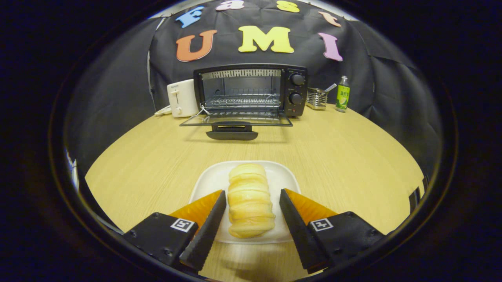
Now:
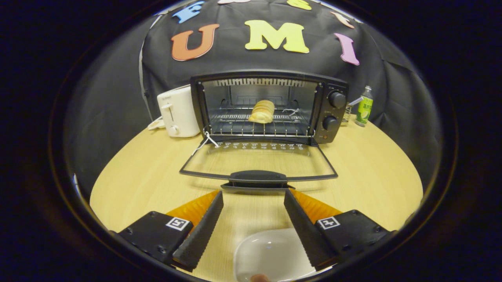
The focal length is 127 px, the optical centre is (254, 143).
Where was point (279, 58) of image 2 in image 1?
[267, 58]
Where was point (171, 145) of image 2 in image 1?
[174, 123]
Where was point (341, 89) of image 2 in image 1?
[301, 72]
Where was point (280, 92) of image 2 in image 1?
[263, 84]
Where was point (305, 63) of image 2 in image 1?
[290, 61]
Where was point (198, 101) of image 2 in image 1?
[197, 87]
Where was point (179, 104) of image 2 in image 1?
[184, 91]
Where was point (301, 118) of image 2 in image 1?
[276, 100]
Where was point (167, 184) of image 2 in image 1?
[168, 141]
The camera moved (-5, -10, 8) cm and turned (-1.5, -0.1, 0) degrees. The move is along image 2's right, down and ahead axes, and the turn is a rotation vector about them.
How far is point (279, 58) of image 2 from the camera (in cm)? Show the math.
Match in image 1: (267, 58)
Lens distortion: too large to triangulate
Estimated depth: about 47.2 cm
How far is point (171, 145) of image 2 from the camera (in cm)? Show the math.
Match in image 1: (174, 123)
Lens distortion: too large to triangulate
Estimated depth: about 29.7 cm
